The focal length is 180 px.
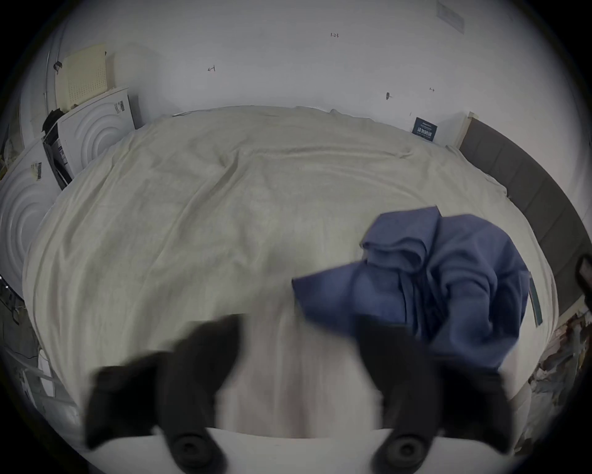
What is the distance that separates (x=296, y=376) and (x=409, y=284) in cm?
12.8

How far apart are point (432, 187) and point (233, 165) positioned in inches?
16.13

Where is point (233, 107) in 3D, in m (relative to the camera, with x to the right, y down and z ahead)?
(-0.314, -0.647, 0.681)

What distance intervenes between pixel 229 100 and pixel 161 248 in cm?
100.7

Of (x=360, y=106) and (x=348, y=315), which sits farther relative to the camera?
(x=360, y=106)

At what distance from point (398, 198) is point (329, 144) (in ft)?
0.628

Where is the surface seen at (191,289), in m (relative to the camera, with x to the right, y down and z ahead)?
(-0.095, 0.047, 0.137)

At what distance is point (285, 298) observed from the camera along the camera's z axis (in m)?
0.145

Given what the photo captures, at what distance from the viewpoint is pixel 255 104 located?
771mm

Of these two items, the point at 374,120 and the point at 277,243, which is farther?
the point at 374,120

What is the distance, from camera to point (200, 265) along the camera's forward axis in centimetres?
15.2

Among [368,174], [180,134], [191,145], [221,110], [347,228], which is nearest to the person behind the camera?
[347,228]

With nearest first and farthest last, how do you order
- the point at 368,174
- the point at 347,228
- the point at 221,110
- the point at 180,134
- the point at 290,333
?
1. the point at 290,333
2. the point at 347,228
3. the point at 368,174
4. the point at 180,134
5. the point at 221,110

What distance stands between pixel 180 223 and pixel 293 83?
3.087 ft

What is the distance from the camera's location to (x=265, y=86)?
69.9 centimetres

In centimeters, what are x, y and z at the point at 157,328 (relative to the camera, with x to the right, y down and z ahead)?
(-12.2, 8.0, 10.9)

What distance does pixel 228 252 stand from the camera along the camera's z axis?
0.541 feet

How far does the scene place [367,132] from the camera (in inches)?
19.61

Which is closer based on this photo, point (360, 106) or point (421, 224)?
point (421, 224)

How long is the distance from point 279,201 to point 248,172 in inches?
3.29

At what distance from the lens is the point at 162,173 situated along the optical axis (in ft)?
0.795

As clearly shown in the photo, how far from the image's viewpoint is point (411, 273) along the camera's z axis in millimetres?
144

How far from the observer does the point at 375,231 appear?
18.9 cm
